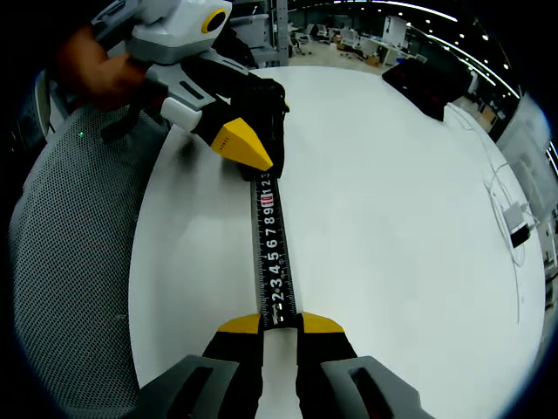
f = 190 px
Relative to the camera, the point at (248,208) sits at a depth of 17 cm.
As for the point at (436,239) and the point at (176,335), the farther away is the point at (436,239).
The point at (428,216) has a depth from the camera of 15 cm.
